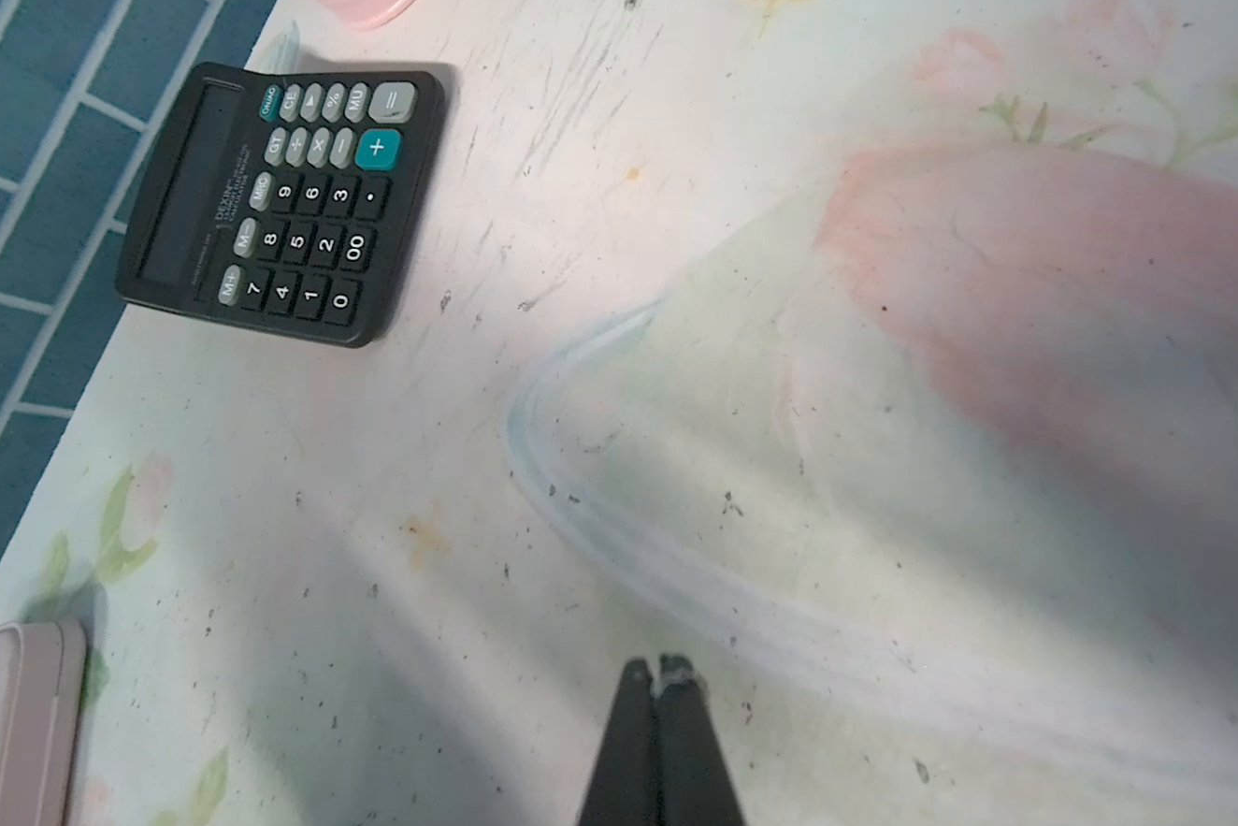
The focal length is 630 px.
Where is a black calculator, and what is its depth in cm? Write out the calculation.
Pixel: (270, 231)
Edges: (248, 327), (309, 73)
Size in the image = √((309 − 248)² + (327 − 73)²) = 261 px
Actual size ≈ 11.8 cm
Distance from the camera = focal length × actual size ÷ size in the image = 630 × 11.8 ÷ 261 = 28.5 cm
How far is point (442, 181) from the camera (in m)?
0.276
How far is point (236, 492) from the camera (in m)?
0.287
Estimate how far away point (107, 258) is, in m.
0.420
